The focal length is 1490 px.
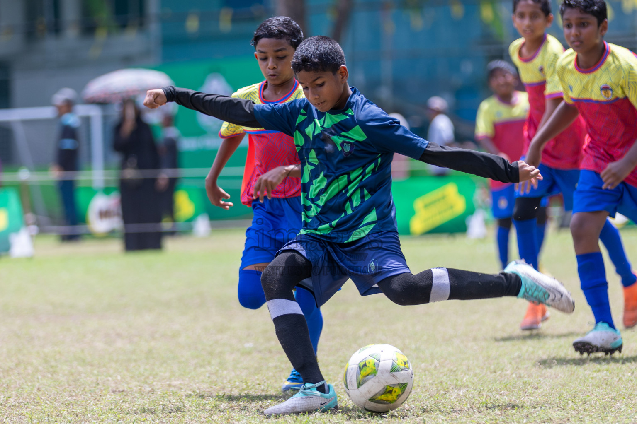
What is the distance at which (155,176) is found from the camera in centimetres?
2512

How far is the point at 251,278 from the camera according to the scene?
26.9ft

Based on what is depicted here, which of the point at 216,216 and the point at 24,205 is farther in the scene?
the point at 216,216

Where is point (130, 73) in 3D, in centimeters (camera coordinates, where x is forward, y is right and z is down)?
(2850, -360, -266)

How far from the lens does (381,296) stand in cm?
1619

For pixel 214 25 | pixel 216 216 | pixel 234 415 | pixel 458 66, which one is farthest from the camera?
pixel 214 25

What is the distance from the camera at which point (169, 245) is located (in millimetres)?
27656

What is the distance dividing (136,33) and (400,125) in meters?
42.0

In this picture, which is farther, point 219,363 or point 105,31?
point 105,31

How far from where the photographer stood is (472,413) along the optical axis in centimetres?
679

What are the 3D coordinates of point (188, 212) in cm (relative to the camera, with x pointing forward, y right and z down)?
(2989, -260, 1)

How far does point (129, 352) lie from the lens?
10.7 meters

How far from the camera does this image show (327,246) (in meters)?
7.27

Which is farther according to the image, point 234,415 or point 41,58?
point 41,58

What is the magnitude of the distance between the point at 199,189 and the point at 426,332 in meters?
18.8

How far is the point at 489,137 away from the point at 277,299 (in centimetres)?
855

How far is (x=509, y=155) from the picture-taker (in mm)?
15367

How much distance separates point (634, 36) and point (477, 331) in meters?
24.4

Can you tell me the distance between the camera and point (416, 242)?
24.8 m

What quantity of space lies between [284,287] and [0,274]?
13532mm

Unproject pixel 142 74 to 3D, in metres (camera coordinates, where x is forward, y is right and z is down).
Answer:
(27.91, -3.28, -2.57)

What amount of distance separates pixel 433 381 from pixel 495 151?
7.10 m

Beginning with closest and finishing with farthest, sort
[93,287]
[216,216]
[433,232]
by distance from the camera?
[93,287] → [433,232] → [216,216]
